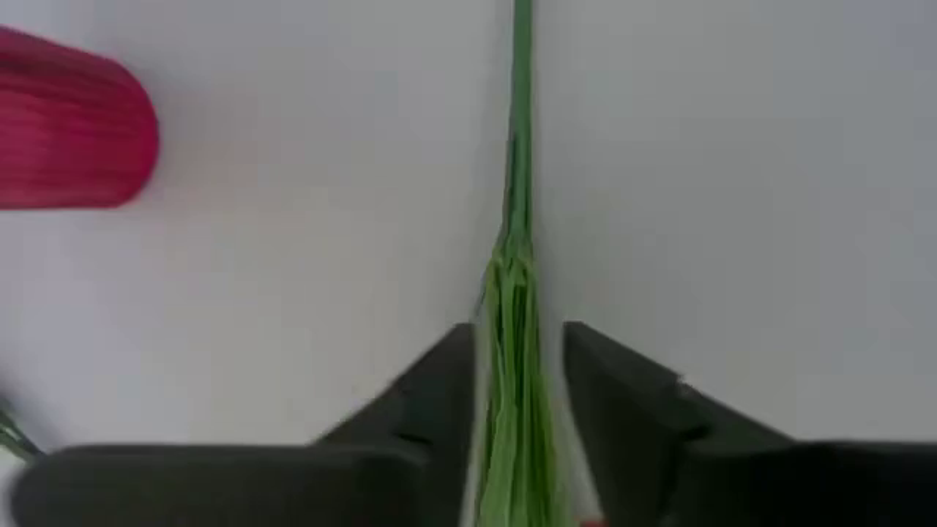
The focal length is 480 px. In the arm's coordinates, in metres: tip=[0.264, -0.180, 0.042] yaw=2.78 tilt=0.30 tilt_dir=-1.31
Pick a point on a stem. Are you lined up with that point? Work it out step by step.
Stem: at (511, 344)
Where the gripper would land: (529, 313)
Gap right in the image ≈ -0.006 m
Gap up in the image ≈ -0.011 m
Image right, in the arm's axes = (cos(yaw), sin(yaw)) = (cos(2.78), sin(2.78)) = (-0.935, 0.354)
Image up, in the arm's axes = (-sin(yaw), cos(yaw)) = (-0.354, -0.935)
Move = gap right * image right + gap up * image up = -0.006 * (-0.935, 0.354) + (-0.011) * (-0.354, -0.935) = (0.010, 0.008) m
Target = tip + move = (0.264, -0.180) + (0.010, 0.008) = (0.274, -0.172) m
Length of the move = sqrt(0.010^2 + 0.008^2) = 0.013 m
Lined up (within 0.02 m)? 0.013 < 0.02, so yes
